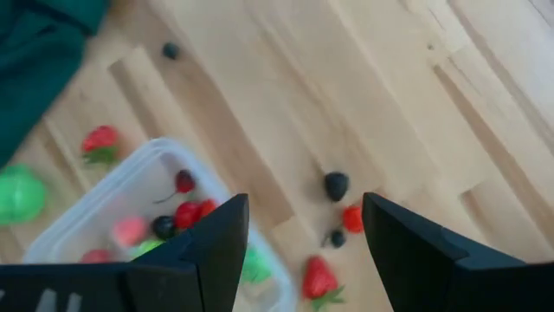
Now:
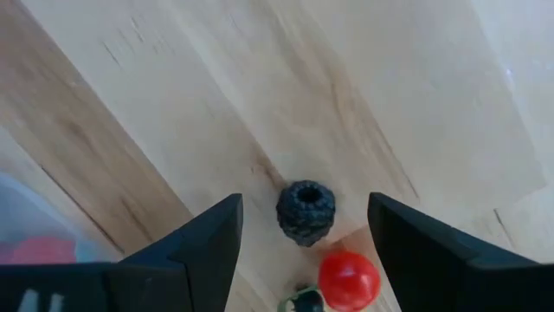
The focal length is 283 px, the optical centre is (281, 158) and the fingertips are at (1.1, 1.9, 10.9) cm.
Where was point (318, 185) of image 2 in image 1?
[341, 172]
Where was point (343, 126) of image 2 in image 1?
[348, 146]
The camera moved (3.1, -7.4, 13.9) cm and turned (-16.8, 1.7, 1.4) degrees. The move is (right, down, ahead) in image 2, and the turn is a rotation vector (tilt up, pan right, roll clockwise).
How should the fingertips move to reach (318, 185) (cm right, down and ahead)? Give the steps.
In image 1: (341, 172)
Lens distortion: small
Corrected for the turn = (341, 172) rotated by (16.8, -1.7, -1.4) degrees = (333, 86)
Parallax in y = 86 - 185 = -99 px
Pixels from centre = 86 - 158 = -72 px
Depth = (focal length * move down - pixels from centre * move ahead) / parallax = (283 * (-7.4) - (-72) * 13.9) / (-99) = (-2094.2 - (-1000.8)) / (-99) = -1093.4 / (-99) = 11.0 cm
Right of the camera = (x - centre x) * depth / focal length = (318 - 281) * 11.0 / 283 = 1.4 cm
Down from the camera = (y - centre y) * depth / focal length = (185 - 158) * 11.0 / 283 = 1.0 cm
Offset = (right, down, depth) - fingertips = (1.4, 1.0, 11.0) - (1.1, 1.9, 10.9) = (0.3, -0.9, 0.1) cm
Between the fingers? yes
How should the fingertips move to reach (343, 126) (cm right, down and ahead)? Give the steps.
In image 1: (348, 146)
Lens distortion: small
Corrected for the turn = (348, 146) rotated by (16.8, -1.7, -1.4) degrees = (341, 58)
Parallax in y = 58 - 126 = -68 px
Pixels from centre = 58 - 158 = -100 px
Depth = (focal length * move down - pixels from centre * move ahead) / parallax = (283 * (-7.4) - (-100) * 13.9) / (-68) = (-2094.2 - (-1390)) / (-68) = -704.2 / (-68) = 10.4 cm
Right of the camera = (x - centre x) * depth / focal length = (343 - 281) * 10.4 / 283 = 2.3 cm
Down from the camera = (y - centre y) * depth / focal length = (126 - 158) * 10.4 / 283 = -1.2 cm
Offset = (right, down, depth) - fingertips = (2.3, -1.2, 10.4) - (1.1, 1.9, 10.9) = (1.2, -3.1, -0.5) cm
Between the fingers? no
